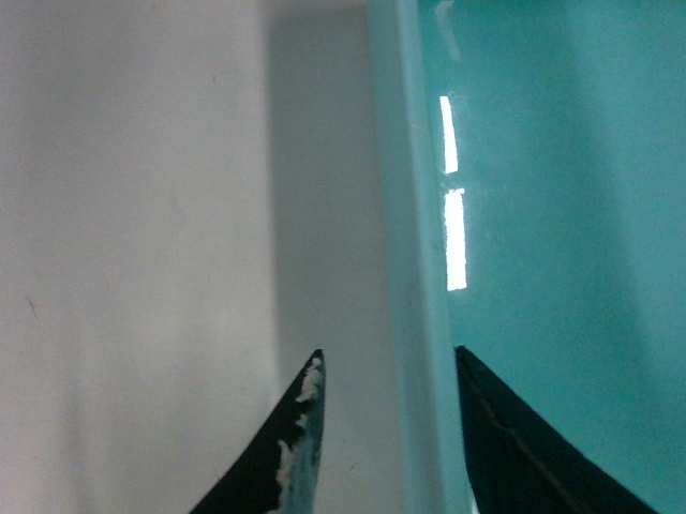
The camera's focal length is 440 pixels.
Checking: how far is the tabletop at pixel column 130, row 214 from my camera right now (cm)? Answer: The depth is 16cm.
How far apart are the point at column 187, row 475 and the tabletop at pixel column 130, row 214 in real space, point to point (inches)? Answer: 4in or so.
